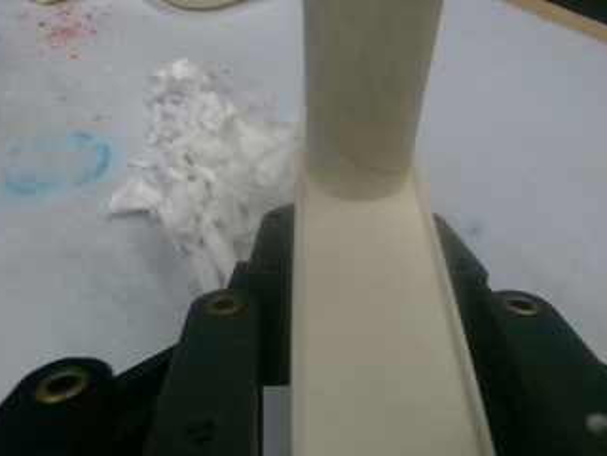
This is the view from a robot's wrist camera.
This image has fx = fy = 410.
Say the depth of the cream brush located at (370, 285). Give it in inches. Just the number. 3.1
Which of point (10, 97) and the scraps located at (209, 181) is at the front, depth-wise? scraps located at (209, 181)
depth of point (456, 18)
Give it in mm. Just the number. 344
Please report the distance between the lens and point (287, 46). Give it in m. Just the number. 0.292
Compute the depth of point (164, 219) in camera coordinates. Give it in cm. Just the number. 18.7
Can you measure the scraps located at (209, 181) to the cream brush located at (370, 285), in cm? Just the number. 13.8
